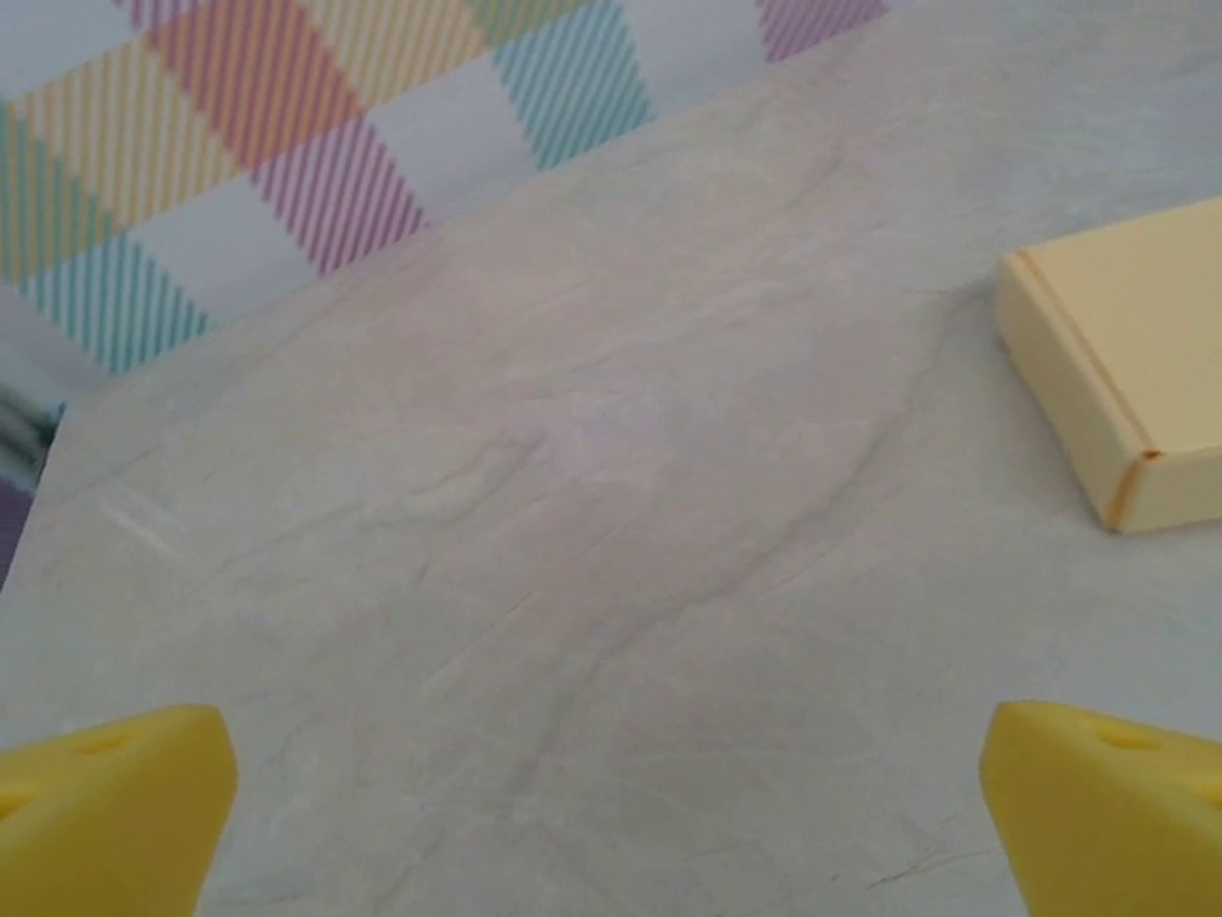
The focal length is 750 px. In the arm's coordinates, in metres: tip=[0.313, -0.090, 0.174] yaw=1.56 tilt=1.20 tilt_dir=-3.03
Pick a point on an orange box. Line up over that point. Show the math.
Orange box: pixel (1127, 354)
Going straight down, the gripper lands: below the picture
Error right in the picture ≈ 0.140 m
Error up in the picture ≈ 0.145 m
Picture right, in the arm's axes = (cos(yaw), sin(yaw)) = (cos(1.56), sin(1.56)) = (0.011, 1.000)
Picture up, in the arm's axes = (-sin(yaw), cos(yaw)) = (-1.000, 0.011)
Move = error right × picture right + error up × picture up = 0.140 × (0.011, 1.000) + 0.145 × (-1.000, 0.011) = (-0.143, 0.142) m
Goal = tip + move = (0.313, -0.090) + (-0.143, 0.142) = (0.170, 0.052) m
Distance to move = √((-0.143)² + 0.142²) = 0.202 m
Already lined up (within 0.02 m)? 0.202 ≥ 0.02, so no
